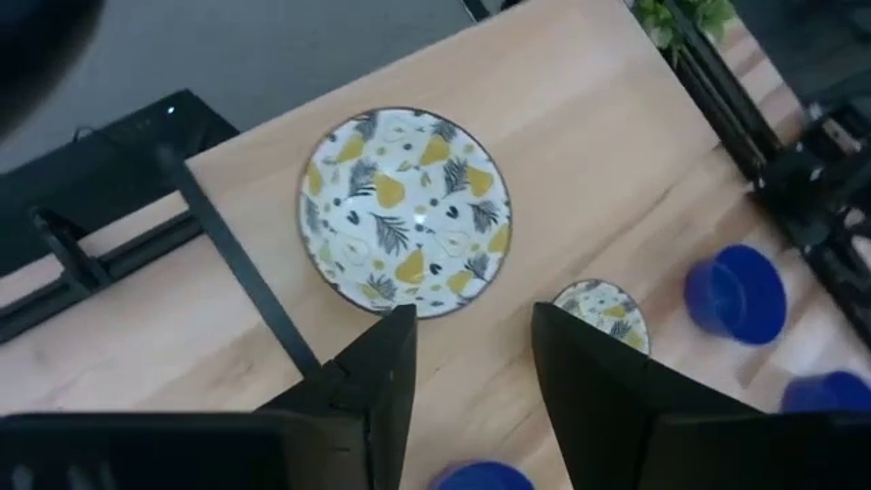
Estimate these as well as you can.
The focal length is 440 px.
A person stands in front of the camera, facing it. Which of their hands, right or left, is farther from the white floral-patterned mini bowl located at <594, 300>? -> right
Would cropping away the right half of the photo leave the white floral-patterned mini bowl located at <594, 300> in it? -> no
